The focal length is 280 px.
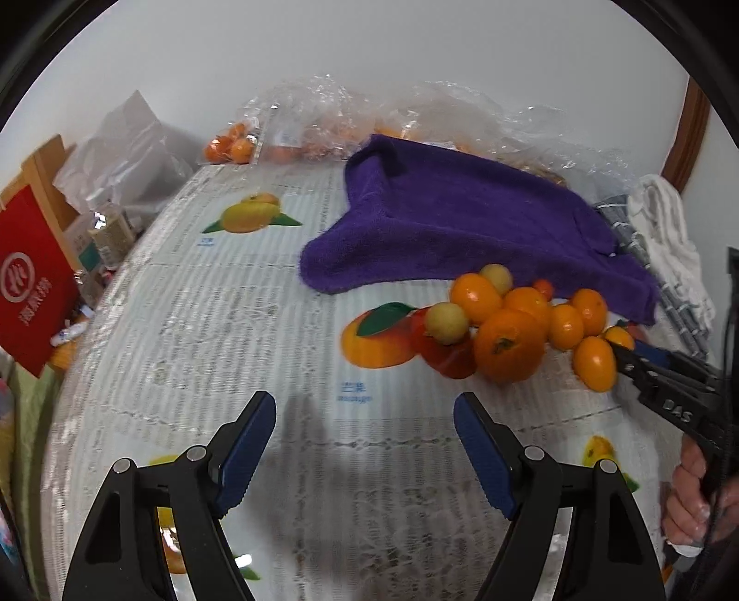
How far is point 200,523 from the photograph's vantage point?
0.136ft

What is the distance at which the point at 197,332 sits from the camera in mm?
151

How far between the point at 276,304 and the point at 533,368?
15.6 cm

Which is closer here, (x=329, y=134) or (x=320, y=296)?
(x=320, y=296)

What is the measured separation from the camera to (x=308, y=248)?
178mm

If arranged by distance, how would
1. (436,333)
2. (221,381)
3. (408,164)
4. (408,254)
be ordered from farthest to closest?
(408,164), (408,254), (436,333), (221,381)

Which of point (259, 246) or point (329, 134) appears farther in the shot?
point (329, 134)

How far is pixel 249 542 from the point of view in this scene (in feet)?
0.290

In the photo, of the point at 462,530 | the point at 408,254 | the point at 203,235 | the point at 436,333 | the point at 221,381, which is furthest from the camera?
the point at 203,235

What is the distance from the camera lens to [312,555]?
89 mm

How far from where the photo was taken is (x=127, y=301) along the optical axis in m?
0.158

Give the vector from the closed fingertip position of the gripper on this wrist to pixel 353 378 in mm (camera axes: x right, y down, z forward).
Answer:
(-6, -5, 16)

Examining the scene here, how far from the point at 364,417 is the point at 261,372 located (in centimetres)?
5.9

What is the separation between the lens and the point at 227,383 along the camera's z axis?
0.445 feet

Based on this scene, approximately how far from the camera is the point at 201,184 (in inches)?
10.44

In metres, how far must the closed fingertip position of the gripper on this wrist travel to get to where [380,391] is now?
0.016

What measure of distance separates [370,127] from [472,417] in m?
0.339

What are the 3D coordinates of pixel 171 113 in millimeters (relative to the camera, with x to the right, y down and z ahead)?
(-353, -376, 317)

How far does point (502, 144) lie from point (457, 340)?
34.9 cm

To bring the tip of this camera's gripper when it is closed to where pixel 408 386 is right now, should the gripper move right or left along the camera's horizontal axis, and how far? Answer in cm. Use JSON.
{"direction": "right", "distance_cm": 2.3}

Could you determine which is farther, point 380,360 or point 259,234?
point 259,234

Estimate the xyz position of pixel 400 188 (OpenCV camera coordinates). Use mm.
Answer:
(37, -139, 275)

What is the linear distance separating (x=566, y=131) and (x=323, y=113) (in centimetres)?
40.8

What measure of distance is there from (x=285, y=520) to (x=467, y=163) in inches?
15.56

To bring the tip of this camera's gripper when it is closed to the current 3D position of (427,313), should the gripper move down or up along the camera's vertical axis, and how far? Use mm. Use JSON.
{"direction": "up", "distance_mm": 39}

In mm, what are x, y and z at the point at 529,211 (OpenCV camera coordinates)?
(209, -139, 298)

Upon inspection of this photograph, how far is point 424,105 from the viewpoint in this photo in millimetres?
301
